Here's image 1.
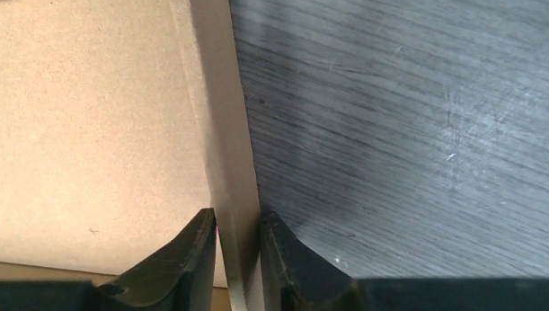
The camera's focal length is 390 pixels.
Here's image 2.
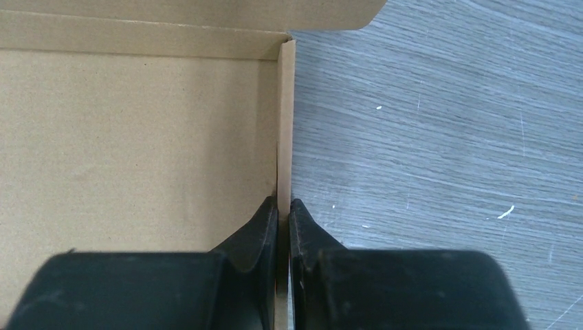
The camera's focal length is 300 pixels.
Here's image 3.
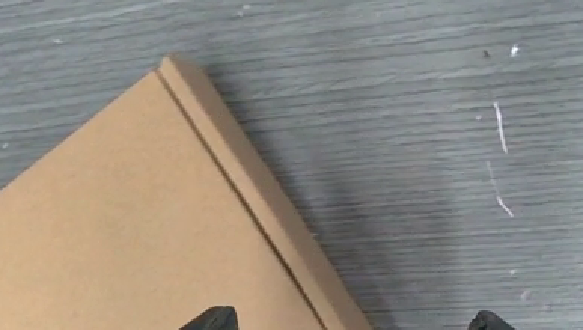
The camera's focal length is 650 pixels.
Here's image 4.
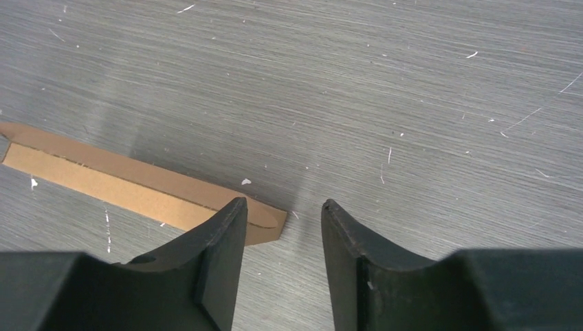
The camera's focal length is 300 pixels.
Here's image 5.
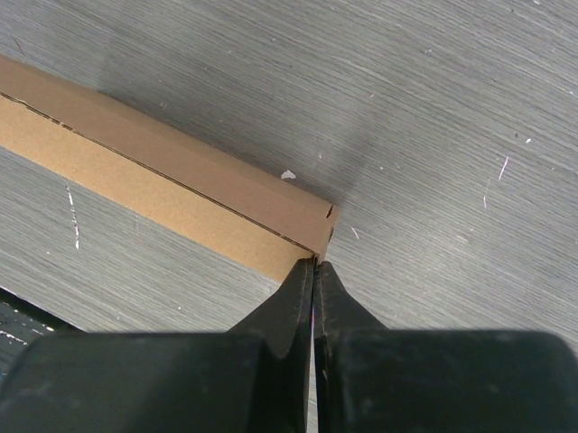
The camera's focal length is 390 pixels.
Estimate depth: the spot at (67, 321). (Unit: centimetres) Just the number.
33.3
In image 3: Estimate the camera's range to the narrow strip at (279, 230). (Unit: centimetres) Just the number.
20.2
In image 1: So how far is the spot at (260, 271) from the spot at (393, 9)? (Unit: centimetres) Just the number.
9.7
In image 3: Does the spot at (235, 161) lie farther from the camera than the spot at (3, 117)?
No
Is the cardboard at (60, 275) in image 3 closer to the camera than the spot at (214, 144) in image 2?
No
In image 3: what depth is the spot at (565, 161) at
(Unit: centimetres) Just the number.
20.8
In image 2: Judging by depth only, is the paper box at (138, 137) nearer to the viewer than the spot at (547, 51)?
Yes
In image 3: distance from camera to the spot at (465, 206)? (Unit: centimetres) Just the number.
21.7
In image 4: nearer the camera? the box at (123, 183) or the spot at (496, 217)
box at (123, 183)
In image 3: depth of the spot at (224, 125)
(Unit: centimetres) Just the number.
21.4
